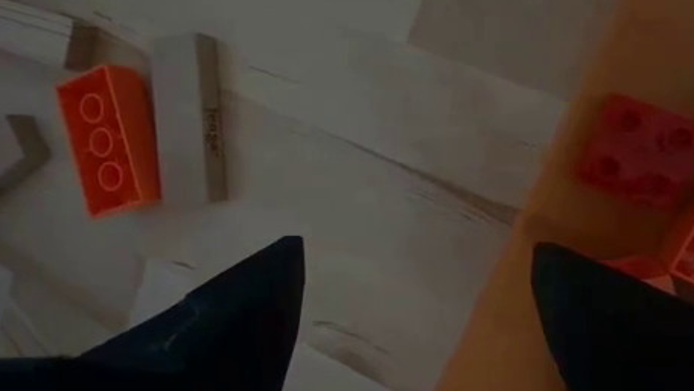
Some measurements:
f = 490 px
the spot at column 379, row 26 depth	202 millimeters.
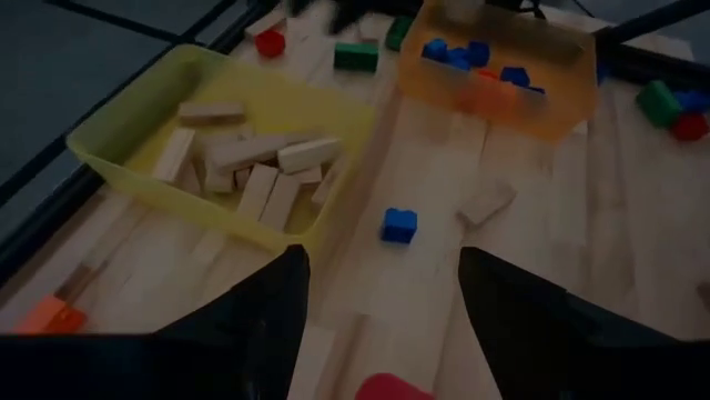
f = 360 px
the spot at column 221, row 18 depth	2056 millimeters.
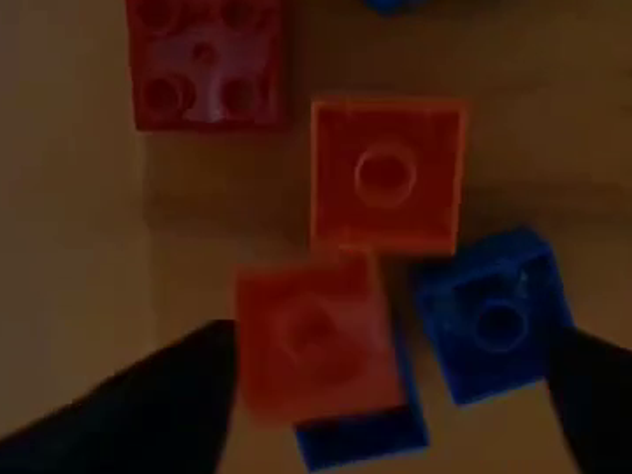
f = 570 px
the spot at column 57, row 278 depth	159 millimeters.
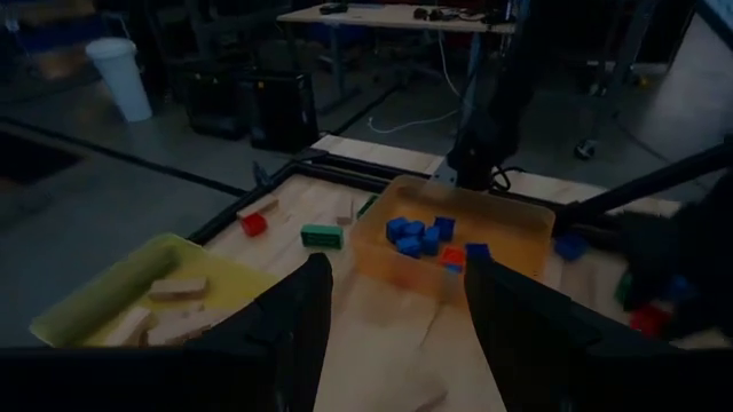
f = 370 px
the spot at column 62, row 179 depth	2531 millimeters.
